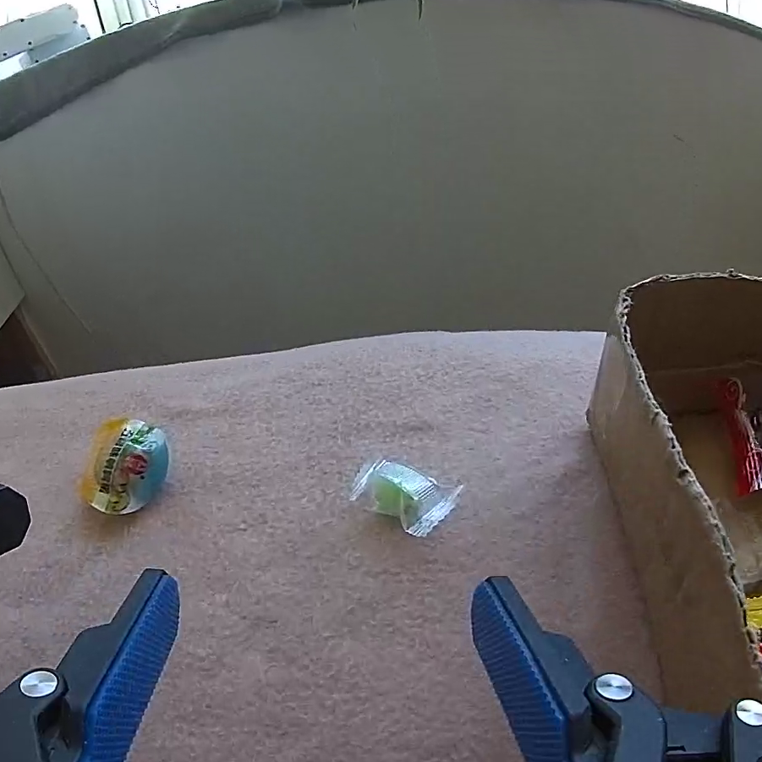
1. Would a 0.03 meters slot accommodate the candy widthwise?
Yes
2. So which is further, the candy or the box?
As for the candy and the box, the farther away is the candy.
